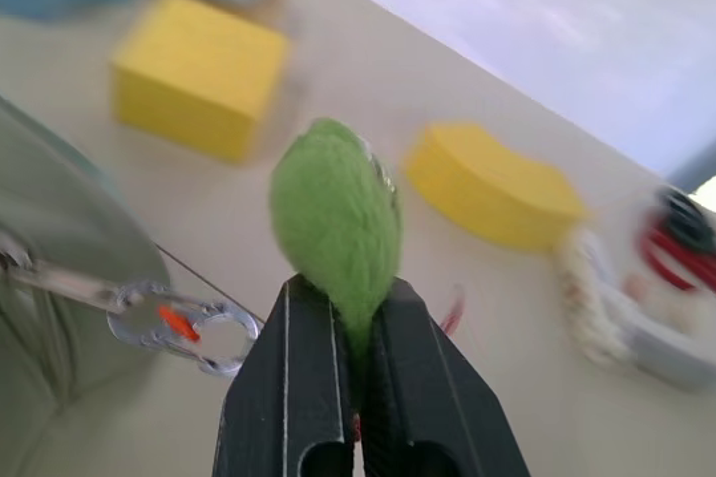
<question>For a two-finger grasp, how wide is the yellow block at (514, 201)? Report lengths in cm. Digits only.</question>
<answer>7.0</answer>
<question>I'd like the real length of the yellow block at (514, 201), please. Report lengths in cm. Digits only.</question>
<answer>13.7</answer>
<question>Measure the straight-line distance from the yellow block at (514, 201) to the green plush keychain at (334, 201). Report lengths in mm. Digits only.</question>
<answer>362</answer>
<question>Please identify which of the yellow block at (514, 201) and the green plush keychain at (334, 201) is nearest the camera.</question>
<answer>green plush keychain</answer>
